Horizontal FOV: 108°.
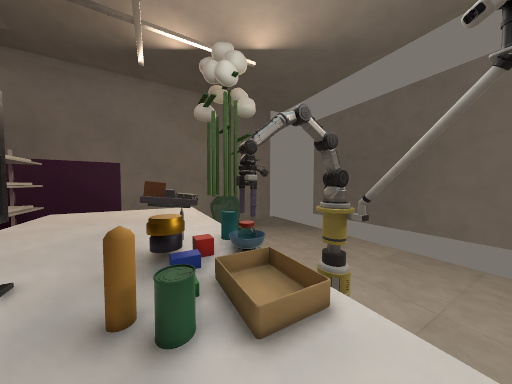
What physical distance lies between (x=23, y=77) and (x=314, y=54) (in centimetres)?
469.2

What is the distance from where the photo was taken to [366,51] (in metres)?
2.94

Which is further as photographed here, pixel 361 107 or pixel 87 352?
pixel 361 107

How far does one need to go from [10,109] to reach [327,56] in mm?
5130

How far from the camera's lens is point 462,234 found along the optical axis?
3.27 meters

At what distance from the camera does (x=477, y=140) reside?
310.0 centimetres

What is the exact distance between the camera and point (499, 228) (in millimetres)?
2920

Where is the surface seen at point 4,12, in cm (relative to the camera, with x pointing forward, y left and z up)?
(229.1, 311.0, 222.0)

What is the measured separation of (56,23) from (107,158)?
192.9 centimetres

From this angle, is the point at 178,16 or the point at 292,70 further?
the point at 292,70

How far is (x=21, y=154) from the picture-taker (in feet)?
9.80

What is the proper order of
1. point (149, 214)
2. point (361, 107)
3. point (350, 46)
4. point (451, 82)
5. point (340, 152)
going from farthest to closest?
point (340, 152)
point (361, 107)
point (451, 82)
point (350, 46)
point (149, 214)

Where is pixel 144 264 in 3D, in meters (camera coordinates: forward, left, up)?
(0.553, 0.333, -0.216)

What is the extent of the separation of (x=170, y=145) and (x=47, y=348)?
427.4cm

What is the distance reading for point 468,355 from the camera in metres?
1.08

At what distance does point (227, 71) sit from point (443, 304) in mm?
2734

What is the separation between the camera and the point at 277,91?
4219 mm

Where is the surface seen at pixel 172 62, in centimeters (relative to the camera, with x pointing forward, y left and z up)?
(322.4, 145.3, 225.4)

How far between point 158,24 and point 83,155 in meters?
2.57

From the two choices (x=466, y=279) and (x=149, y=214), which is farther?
(x=466, y=279)

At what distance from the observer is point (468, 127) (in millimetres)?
3186

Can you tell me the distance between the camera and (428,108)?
3.64 m

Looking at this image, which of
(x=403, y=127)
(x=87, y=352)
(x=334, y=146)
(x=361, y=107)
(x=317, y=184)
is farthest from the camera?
(x=317, y=184)
